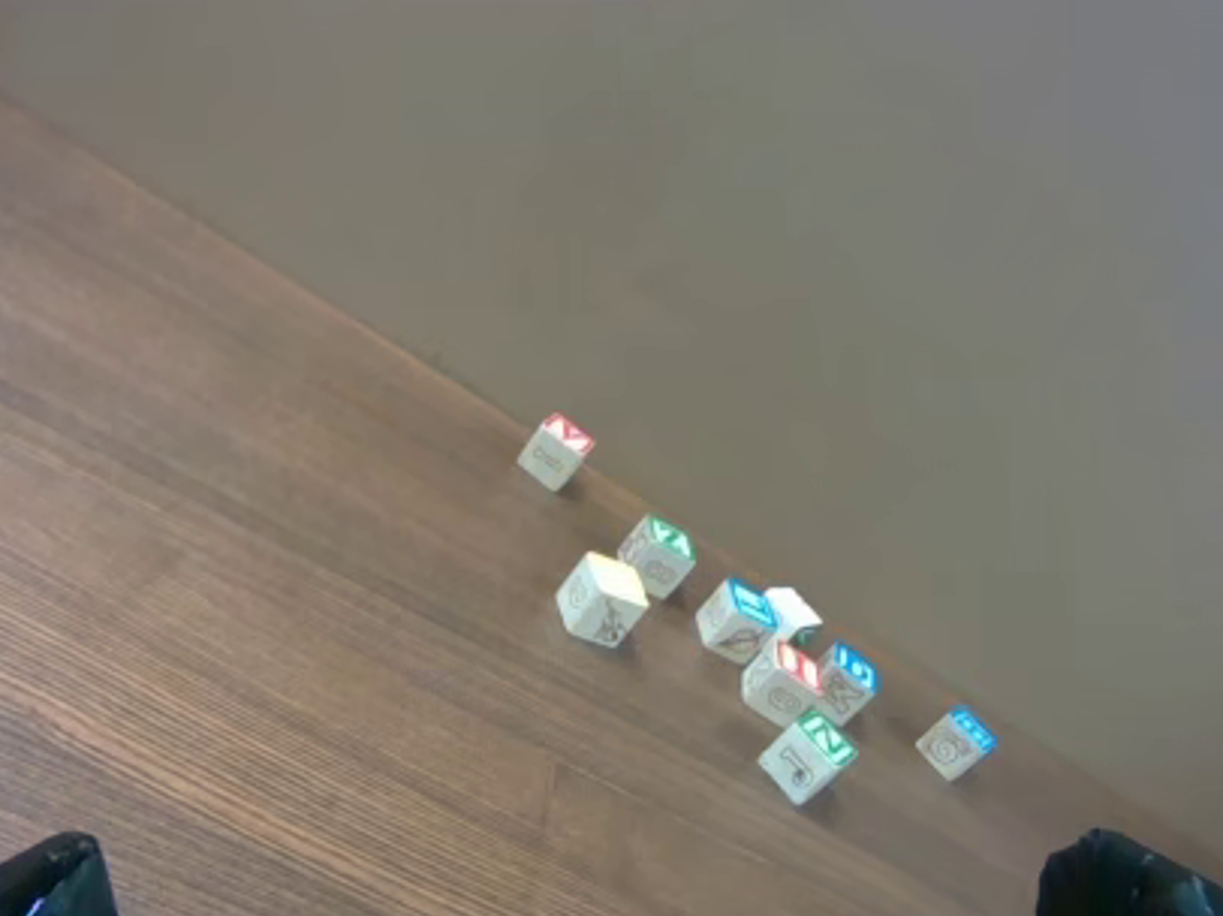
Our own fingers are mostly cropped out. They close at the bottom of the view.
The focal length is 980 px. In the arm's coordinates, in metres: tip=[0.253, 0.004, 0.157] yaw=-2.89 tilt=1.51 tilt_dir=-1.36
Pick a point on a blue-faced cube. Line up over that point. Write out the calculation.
Blue-faced cube: pixel (736, 625)
Spot straight below the gripper: below the picture
Offset right in the picture: about 0.190 m
Offset up in the picture: about 0.369 m
Picture right, in the arm's axes = (cos(yaw), sin(yaw)) = (cos(-2.89), sin(-2.89)) = (-0.969, -0.249)
Picture up, in the arm's axes = (-sin(yaw), cos(yaw)) = (0.249, -0.969)
Move = offset right * picture right + offset up * picture up = 0.190 * (-0.969, -0.249) + 0.369 * (0.249, -0.969) = (-0.092, -0.405) m
Goal = tip + move = (0.253, 0.004) + (-0.092, -0.405) = (0.161, -0.401) m
Distance to move = sqrt((-0.092)^2 + (-0.405)^2) = 0.415 m
Lined up already (within 0.02 m)? 0.415 >= 0.02, so no
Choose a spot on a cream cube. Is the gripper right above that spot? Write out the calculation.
Cream cube: pixel (784, 676)
Spot straight below the gripper: below the picture
Offset right in the picture: about 0.212 m
Offset up in the picture: about 0.335 m
Picture right, in the arm's axes = (cos(yaw), sin(yaw)) = (cos(-2.89), sin(-2.89)) = (-0.969, -0.249)
Picture up, in the arm's axes = (-sin(yaw), cos(yaw)) = (0.249, -0.969)
Move = offset right * picture right + offset up * picture up = 0.212 * (-0.969, -0.249) + 0.335 * (0.249, -0.969) = (-0.122, -0.377) m
Goal = tip + move = (0.253, 0.004) + (-0.122, -0.377) = (0.131, -0.373) m
Distance to move = sqrt((-0.122)^2 + (-0.377)^2) = 0.396 m
Lined up (within 0.02 m)? 0.396 >= 0.02, so no
